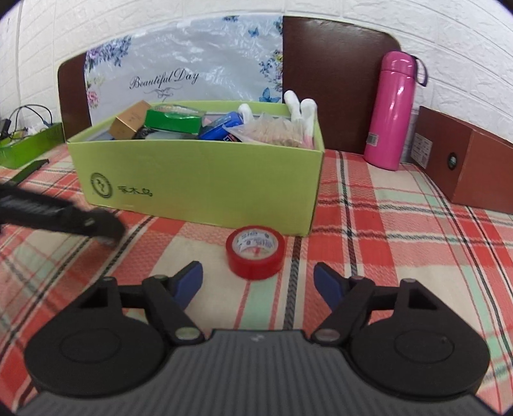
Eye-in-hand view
the red tape roll real width - 43 millimetres
Euclidean the pink bottle seen at (398, 77)–the brown box seen at (129, 122) - 374 millimetres
